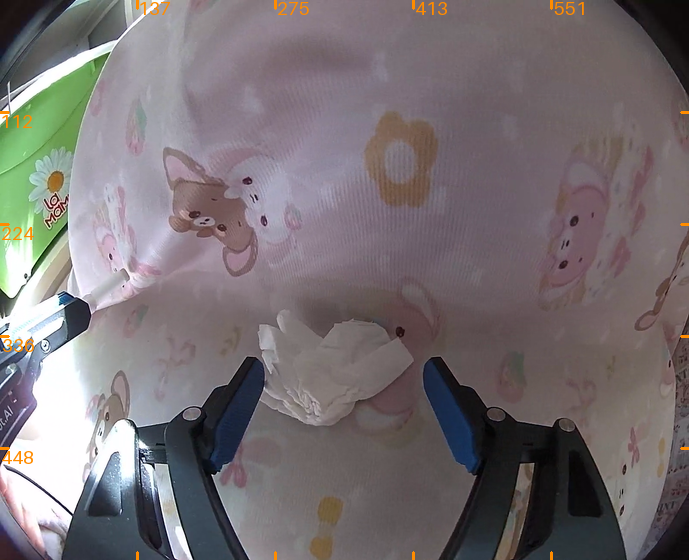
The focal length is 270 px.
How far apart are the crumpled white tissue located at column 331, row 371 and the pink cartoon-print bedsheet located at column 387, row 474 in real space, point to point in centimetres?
5.8 centimeters
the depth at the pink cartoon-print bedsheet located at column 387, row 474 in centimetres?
10.1 centimeters
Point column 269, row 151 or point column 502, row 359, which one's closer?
point column 269, row 151
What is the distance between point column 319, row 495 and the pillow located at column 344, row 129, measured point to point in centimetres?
14.9 centimeters
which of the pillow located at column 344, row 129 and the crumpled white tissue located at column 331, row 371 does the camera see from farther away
the crumpled white tissue
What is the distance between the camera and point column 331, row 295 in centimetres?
13.9 centimeters
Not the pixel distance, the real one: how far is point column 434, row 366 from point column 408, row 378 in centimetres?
3.9 centimeters
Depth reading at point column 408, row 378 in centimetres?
13.0 centimeters
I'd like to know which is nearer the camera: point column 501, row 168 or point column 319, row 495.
point column 501, row 168
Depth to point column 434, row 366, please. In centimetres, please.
9.6 centimeters
